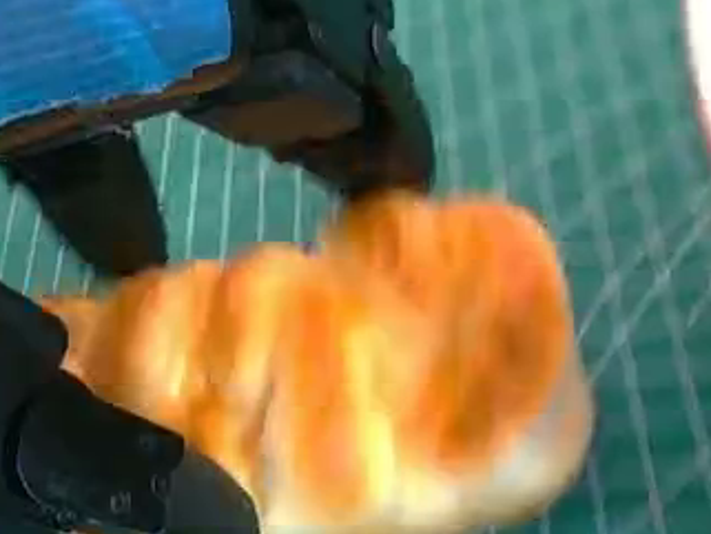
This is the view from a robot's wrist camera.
- Verify: the spot at pixel column 244, row 466 has smaller depth from the camera than the spot at pixel column 200, row 244.
- Yes.
- From the camera, how far is the spot at pixel column 541, row 171? (Unit: cm) Tell me briefly.
- Depth: 20.9 cm.
- The spot at pixel column 532, row 198 and the spot at pixel column 379, row 515: which one is nearer to the camera? Tell me briefly.
- the spot at pixel column 379, row 515
- is the camera less than 25 cm away from the spot at pixel column 550, row 430
- Yes.
- For this image, determine the depth of the spot at pixel column 215, row 437. (Unit: cm) Tell me briefly.
- Looks like 13.6 cm.
- How far is it from the spot at pixel column 550, row 430 over to the spot at pixel column 215, row 437? (Unit: cm) Tell me briefly.
- Around 5.4 cm.
